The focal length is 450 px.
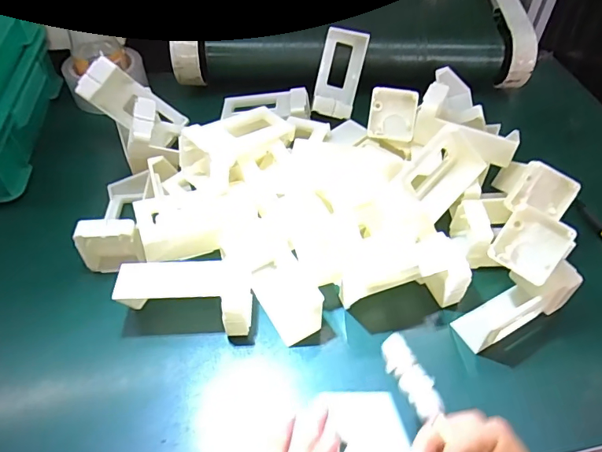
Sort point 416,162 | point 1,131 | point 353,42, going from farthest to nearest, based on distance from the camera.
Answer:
point 353,42 → point 1,131 → point 416,162

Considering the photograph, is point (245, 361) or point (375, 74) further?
point (375, 74)

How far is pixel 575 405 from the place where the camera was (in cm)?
39.7

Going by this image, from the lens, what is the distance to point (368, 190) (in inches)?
17.36

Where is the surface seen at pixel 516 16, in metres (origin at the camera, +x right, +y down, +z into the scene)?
(0.291, -0.282, 0.590)

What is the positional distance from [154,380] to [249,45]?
0.422m

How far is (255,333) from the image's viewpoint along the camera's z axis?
408 millimetres

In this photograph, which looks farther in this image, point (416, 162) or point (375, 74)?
point (375, 74)

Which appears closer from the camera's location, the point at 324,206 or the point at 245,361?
the point at 245,361

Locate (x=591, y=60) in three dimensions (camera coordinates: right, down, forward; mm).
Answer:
(1160, -662, 1728)

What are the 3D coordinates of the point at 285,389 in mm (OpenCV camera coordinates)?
(-13, 138, 384)

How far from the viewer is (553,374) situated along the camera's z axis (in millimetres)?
402

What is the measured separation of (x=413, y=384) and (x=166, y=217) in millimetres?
273

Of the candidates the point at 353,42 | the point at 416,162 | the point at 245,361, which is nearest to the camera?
the point at 245,361

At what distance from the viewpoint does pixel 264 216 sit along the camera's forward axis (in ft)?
1.454

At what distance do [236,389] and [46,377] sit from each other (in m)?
0.157

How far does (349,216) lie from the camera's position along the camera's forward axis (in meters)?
0.436

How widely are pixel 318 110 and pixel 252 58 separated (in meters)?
0.123

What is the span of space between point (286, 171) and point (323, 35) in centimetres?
22.7

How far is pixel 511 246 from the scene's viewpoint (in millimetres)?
376

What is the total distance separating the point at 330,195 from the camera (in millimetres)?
446

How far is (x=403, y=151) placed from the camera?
493 mm

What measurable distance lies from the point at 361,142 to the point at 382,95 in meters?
0.055
